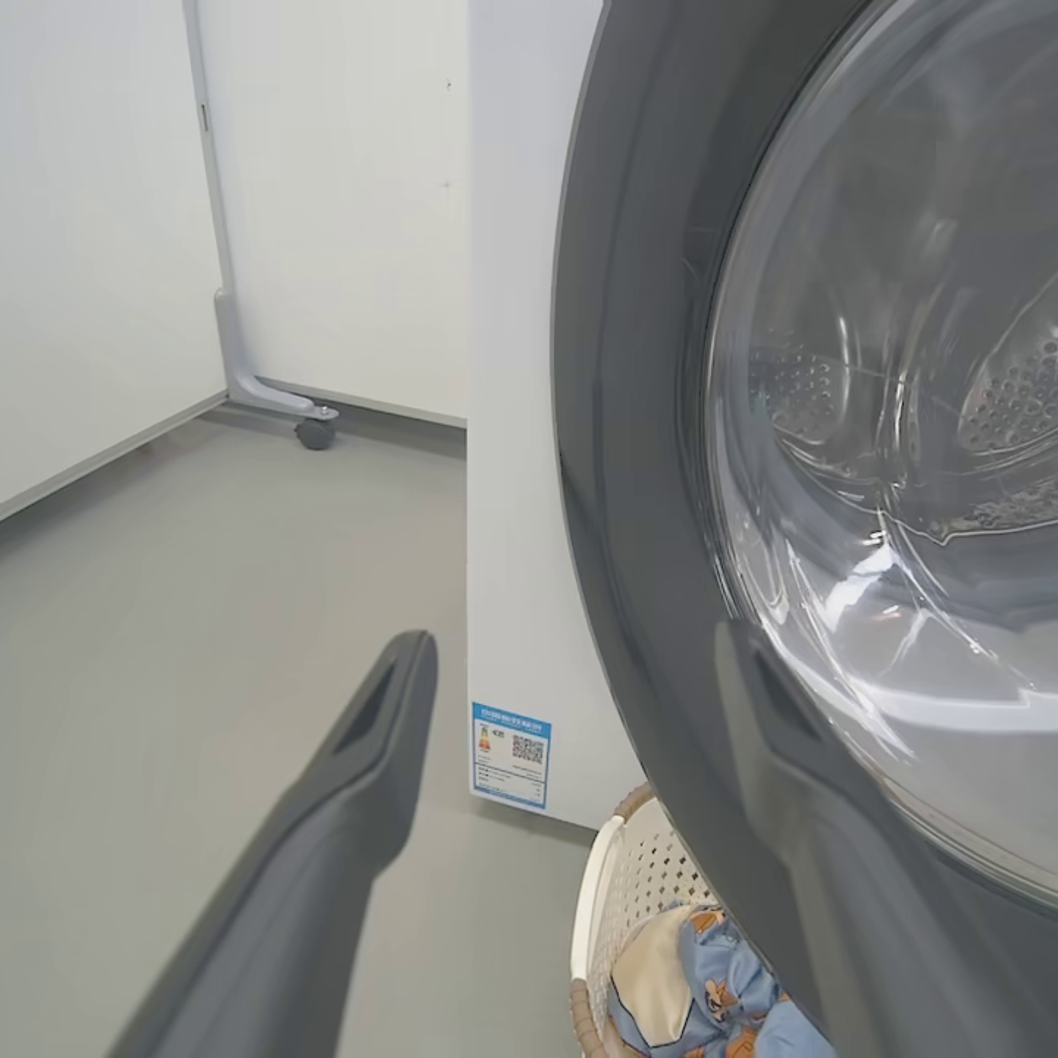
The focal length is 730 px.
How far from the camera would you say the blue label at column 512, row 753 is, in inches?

22.5 inches.

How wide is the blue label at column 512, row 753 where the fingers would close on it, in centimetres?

6.4 centimetres.

